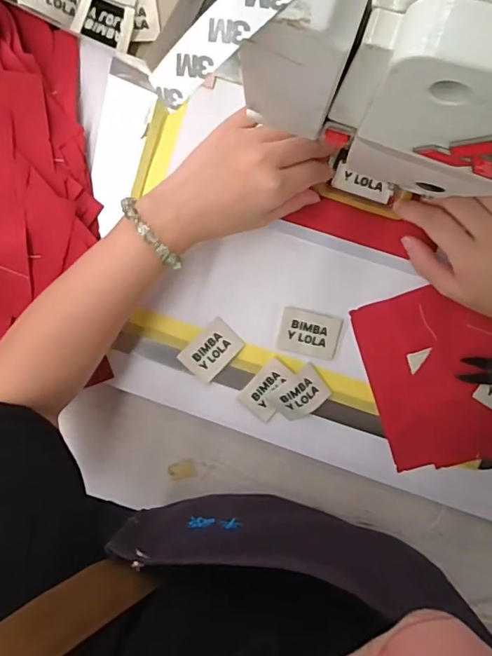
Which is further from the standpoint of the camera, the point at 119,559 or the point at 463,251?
the point at 463,251

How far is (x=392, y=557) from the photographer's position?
36.4cm

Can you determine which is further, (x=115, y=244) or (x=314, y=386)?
(x=314, y=386)

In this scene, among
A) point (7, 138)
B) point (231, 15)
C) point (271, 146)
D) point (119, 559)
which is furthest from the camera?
point (7, 138)

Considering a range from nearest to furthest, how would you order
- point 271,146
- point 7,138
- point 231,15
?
point 231,15 → point 271,146 → point 7,138

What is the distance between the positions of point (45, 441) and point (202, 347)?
142mm

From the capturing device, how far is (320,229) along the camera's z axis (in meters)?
0.40

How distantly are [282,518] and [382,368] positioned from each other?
0.494 ft

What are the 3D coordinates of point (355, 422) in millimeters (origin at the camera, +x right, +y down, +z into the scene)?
(96, 82, 425)

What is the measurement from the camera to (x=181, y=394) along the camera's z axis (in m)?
0.42

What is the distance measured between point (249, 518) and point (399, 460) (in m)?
0.15

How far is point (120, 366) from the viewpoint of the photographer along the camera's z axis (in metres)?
0.42

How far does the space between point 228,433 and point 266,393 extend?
64 millimetres

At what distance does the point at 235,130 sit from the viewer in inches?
13.13

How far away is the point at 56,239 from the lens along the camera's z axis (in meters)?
0.39

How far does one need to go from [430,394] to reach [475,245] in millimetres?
135

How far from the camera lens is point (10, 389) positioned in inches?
13.34

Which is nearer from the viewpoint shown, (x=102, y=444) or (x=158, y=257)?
(x=158, y=257)

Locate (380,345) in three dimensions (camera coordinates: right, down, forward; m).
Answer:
(0.115, 0.015, 0.417)

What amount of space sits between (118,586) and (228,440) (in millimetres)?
203

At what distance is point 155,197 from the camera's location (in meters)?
0.35

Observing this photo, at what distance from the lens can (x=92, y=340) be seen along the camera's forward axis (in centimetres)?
34.8

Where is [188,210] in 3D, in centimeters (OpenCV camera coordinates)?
(-4.1, -8.3, 34.5)
